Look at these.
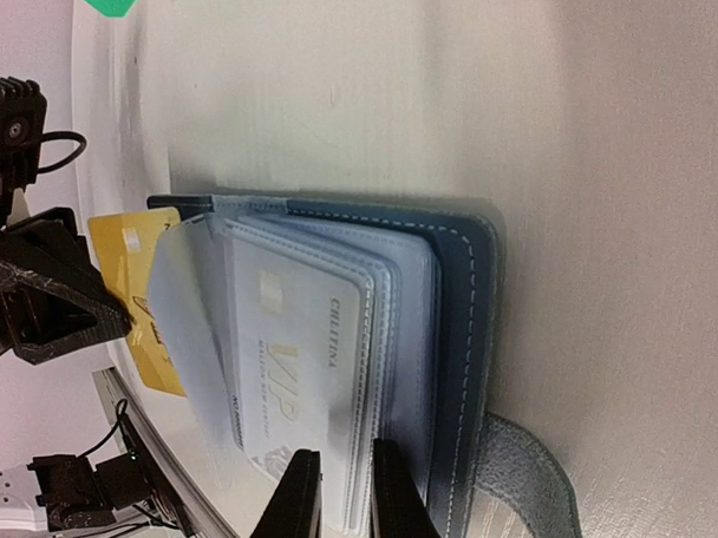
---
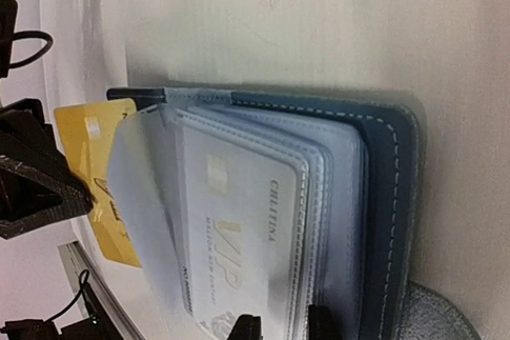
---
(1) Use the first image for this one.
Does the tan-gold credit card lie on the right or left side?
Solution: left
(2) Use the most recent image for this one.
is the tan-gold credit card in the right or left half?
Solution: left
